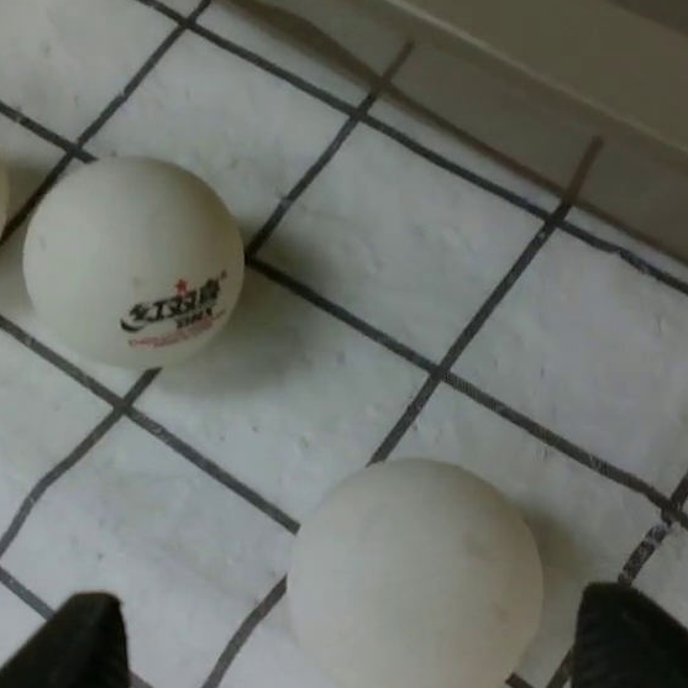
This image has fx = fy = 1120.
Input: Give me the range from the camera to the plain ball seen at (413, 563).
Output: about 16.4 centimeters
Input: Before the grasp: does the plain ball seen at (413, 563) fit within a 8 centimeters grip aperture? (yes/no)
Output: yes
